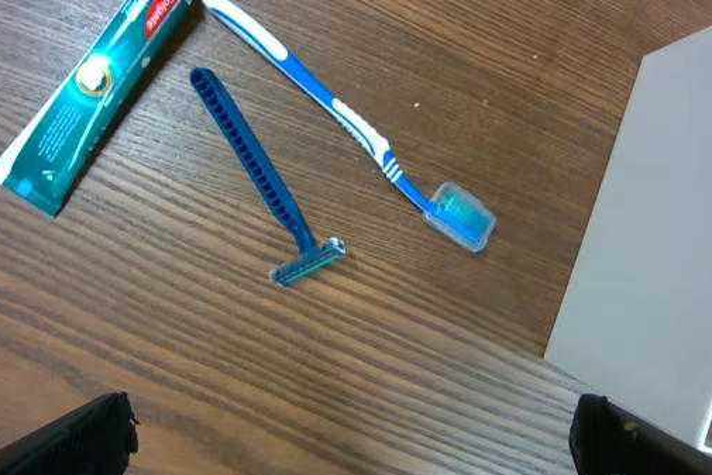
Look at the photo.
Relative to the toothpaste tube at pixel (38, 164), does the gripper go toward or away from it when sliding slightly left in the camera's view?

Toward

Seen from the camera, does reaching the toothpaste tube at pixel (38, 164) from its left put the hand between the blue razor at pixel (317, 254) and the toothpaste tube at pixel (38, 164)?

No

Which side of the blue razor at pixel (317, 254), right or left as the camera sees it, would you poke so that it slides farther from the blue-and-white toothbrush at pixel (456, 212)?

Right

